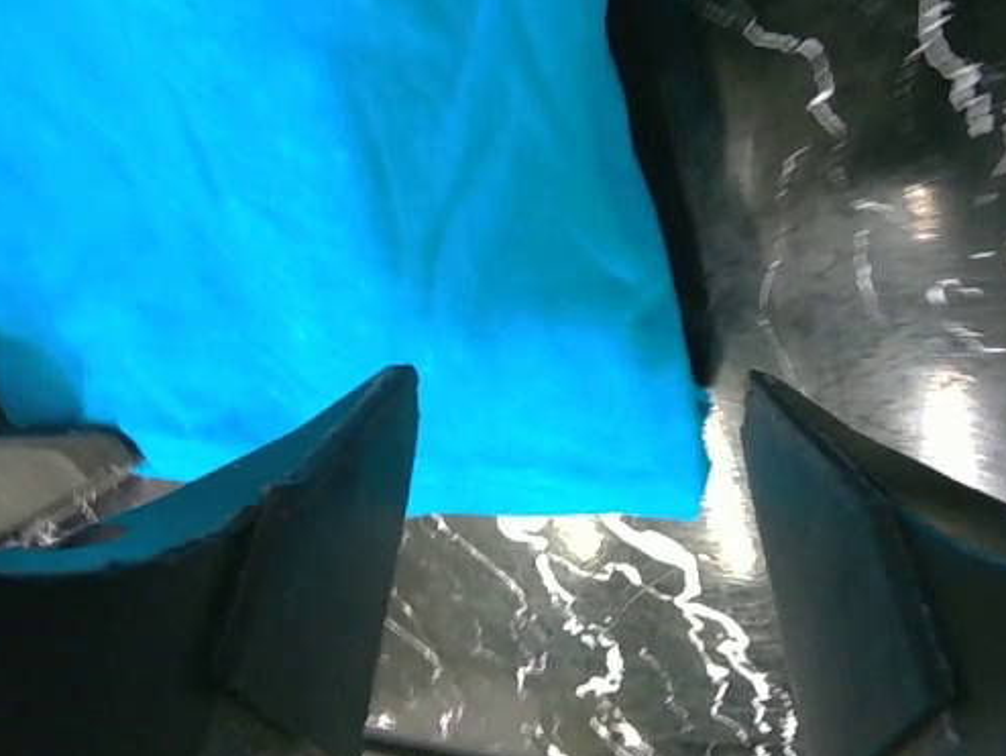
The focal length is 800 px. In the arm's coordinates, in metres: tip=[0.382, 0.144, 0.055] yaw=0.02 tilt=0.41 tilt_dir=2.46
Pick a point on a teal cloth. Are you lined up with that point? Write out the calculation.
Teal cloth: at (275, 109)
Spot straight below the gripper: (590, 357)
Error right in the picture: about -0.061 m
Error up in the picture: about 0.044 m
Picture right, in the arm's axes = (cos(yaw), sin(yaw)) = (cos(0.02), sin(0.02)) = (1.000, 0.020)
Picture up, in the arm's axes = (-sin(yaw), cos(yaw)) = (-0.020, 1.000)
Move = error right * picture right + error up * picture up = -0.061 * (1.000, 0.020) + 0.044 * (-0.020, 1.000) = (-0.062, 0.043) m
New position = tip + move = (0.382, 0.144) + (-0.062, 0.043) = (0.320, 0.187) m
Length of the move = sqrt((-0.062)^2 + 0.043^2) = 0.075 m
Lined up (within 0.02 m)? 0.075 >= 0.02, so no
